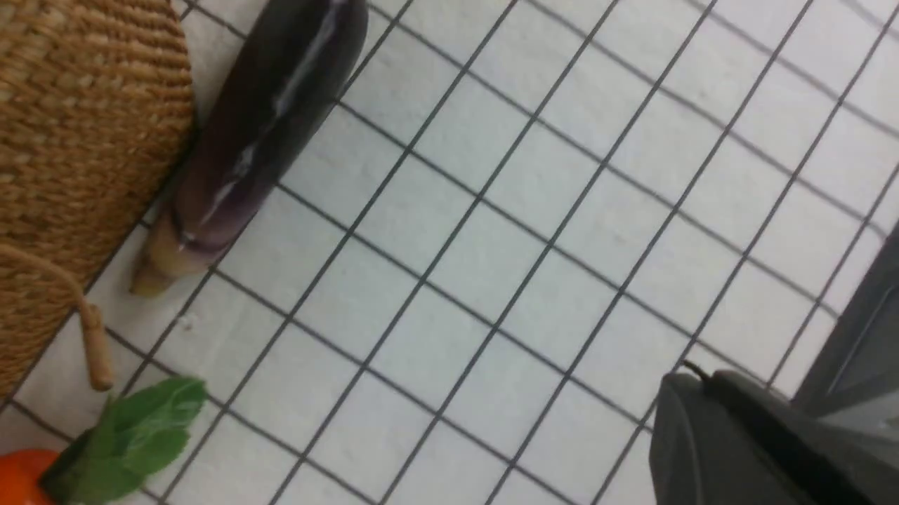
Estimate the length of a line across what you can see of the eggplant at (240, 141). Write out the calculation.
Real span ≈ 3.9 cm
Endpoints: (204, 123), (289, 167)
Apparent span = √((289 - 204)² + (167 - 123)²) = 96 px
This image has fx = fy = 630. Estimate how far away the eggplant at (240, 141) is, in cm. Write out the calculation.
Depth = focal length × real span / apparent span = 630 × 3.9 / 96 = 25.6 cm
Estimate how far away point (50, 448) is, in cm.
27.4
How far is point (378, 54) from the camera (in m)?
0.30
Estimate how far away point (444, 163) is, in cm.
29.6
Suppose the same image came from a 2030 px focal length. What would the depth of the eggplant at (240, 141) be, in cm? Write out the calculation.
Depth = focal length × real span / apparent span = 2030 × 3.9 / 96 = 82.5 cm
